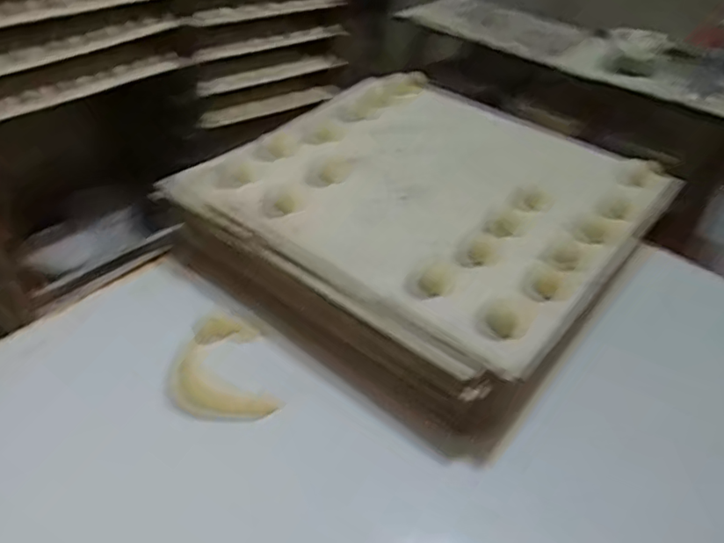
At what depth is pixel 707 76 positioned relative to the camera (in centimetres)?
173.2

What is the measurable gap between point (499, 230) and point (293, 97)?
1176 mm

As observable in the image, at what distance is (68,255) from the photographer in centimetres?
204.3

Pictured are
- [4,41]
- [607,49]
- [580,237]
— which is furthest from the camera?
[607,49]

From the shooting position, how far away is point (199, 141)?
73.25 inches

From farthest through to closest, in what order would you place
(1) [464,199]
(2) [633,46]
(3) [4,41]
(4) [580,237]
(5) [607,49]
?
1. (5) [607,49]
2. (2) [633,46]
3. (3) [4,41]
4. (1) [464,199]
5. (4) [580,237]

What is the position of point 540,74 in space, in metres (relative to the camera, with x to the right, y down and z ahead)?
(0.557, -0.614, 1.848)

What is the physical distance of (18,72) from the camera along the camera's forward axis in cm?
135.8

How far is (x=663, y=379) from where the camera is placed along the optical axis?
1.138 meters

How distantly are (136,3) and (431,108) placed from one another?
820 mm

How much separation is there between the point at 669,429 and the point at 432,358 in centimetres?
76.4

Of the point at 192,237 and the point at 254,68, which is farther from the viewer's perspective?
the point at 254,68

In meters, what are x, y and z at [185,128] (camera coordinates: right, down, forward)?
(-0.547, -0.443, 1.841)

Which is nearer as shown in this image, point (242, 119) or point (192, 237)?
point (192, 237)

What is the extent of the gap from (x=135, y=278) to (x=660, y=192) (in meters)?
0.873

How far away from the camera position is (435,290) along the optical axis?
746 mm

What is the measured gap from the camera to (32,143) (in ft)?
6.118

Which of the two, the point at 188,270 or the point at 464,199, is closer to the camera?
the point at 188,270

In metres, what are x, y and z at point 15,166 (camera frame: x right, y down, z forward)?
(-1.124, -0.340, 1.924)

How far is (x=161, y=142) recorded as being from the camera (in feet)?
6.222

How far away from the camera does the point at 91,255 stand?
82.11 inches

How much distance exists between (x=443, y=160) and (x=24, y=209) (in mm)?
1617

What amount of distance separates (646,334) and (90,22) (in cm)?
138.8
